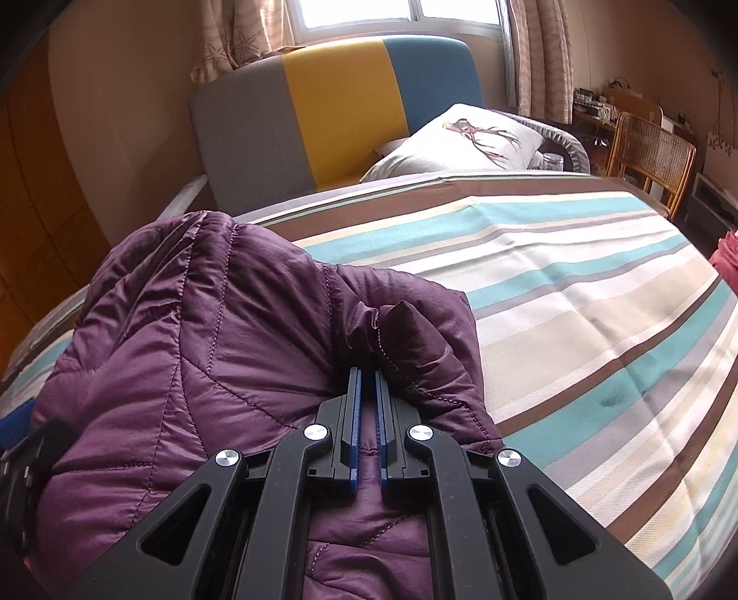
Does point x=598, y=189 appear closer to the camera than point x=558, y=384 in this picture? Nope
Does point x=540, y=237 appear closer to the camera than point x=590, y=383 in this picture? Nope
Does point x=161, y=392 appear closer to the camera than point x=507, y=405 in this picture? Yep
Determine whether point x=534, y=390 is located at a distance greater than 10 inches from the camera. Nope
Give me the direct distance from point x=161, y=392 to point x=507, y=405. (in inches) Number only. 6
